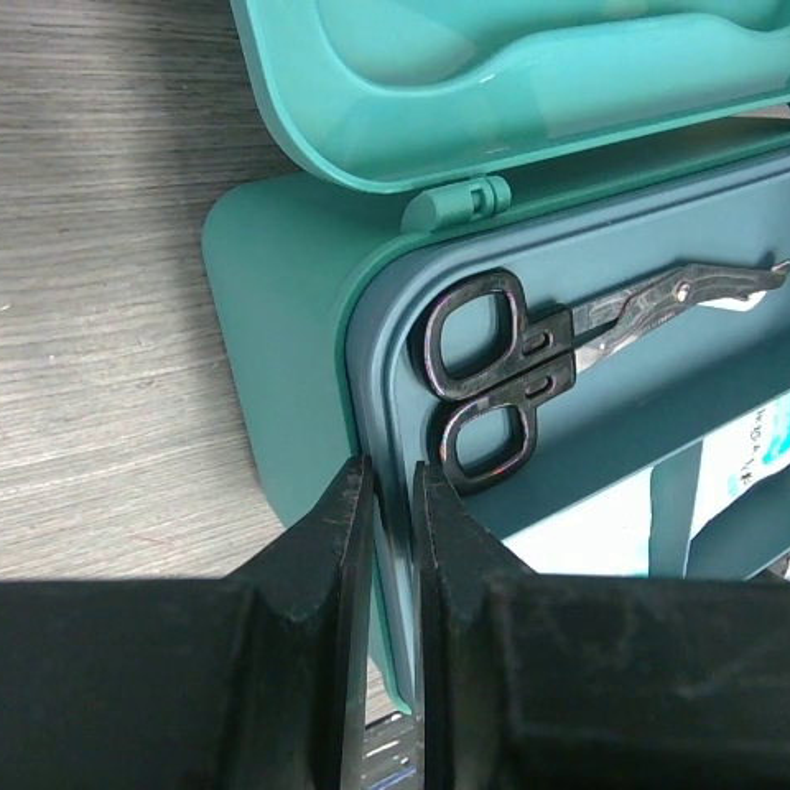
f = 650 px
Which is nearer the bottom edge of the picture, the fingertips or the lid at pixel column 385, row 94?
The fingertips
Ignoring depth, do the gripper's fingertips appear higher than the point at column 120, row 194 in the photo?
No
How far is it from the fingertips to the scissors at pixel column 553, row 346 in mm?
About 58 millimeters
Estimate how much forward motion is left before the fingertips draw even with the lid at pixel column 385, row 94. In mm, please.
About 56 millimeters
